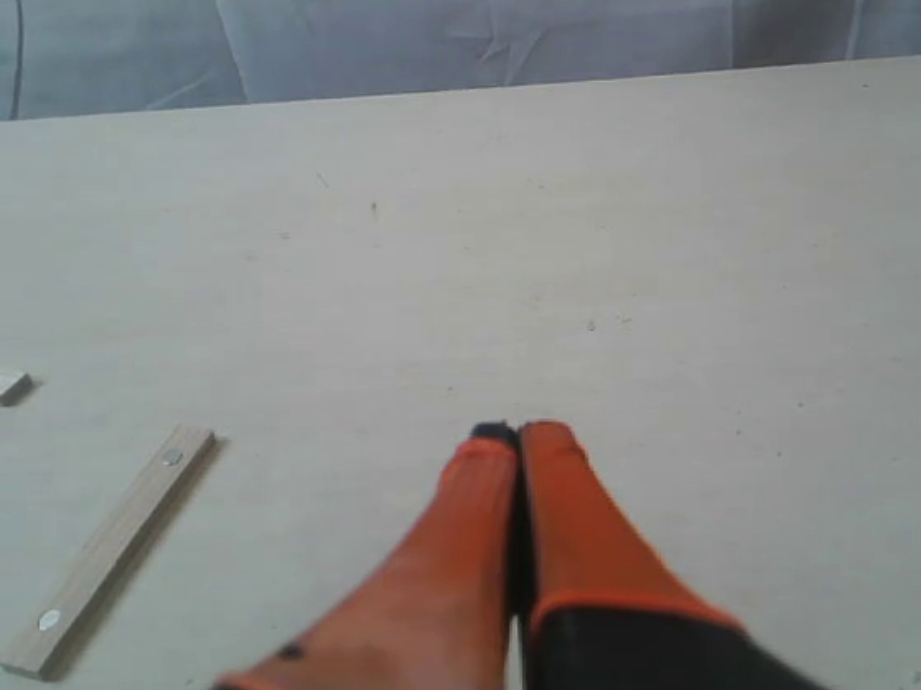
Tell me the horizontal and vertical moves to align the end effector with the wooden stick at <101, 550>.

0.164 metres left / 0.146 metres down

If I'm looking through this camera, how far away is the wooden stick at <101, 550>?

Approximately 0.322 metres

